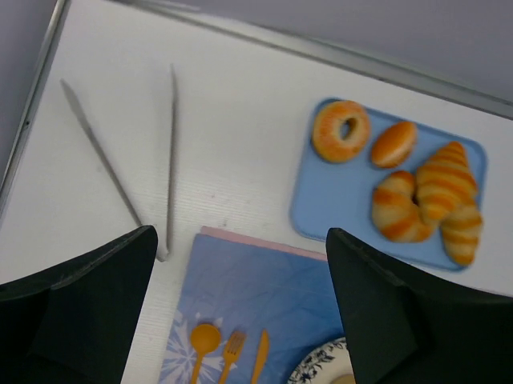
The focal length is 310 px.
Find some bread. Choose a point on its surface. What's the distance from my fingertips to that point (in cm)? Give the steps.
Where the fingertips would meet: pixel (241, 232), depth ≈ 14.9 cm
Bread: pixel (394, 144), depth ≈ 44.9 cm
Forward = object depth - fingertip depth = 44.9 - 14.9 = 30.0 cm
Right of the fingertips ≈ 20.9 cm
Down from the fingertips ≈ -9.3 cm
Total distance = √(forward² + right² + down²) = √(30.0² + 20.9² + (-9.3)²) = 37.7 cm
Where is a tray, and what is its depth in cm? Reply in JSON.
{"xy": [333, 192], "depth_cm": 47.3}
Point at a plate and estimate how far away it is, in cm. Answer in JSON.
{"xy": [329, 362], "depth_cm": 44.4}
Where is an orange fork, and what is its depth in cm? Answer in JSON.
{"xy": [236, 343], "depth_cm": 43.2}
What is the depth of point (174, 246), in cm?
43.6
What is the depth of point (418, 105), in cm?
51.1
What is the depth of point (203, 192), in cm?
44.8
